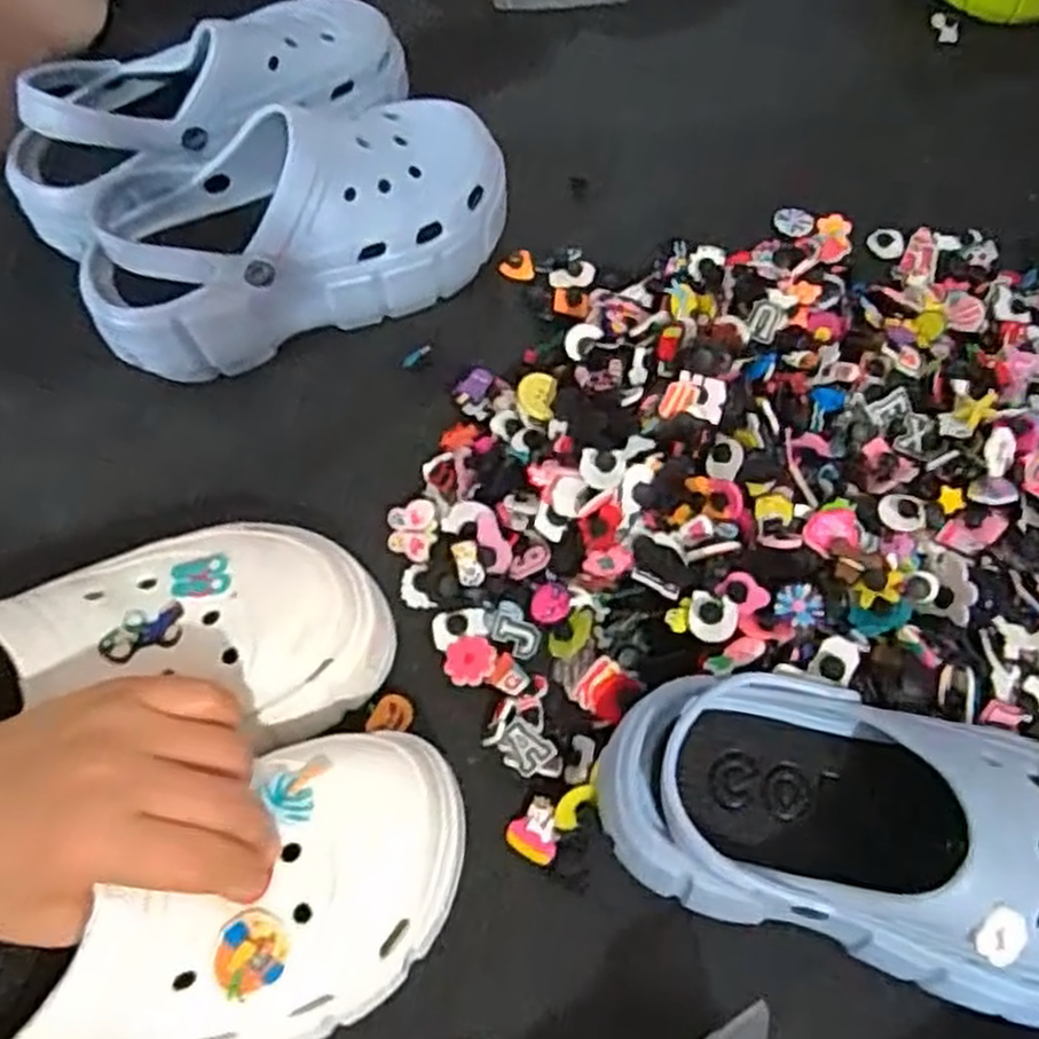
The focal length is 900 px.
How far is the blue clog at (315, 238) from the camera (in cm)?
55.5
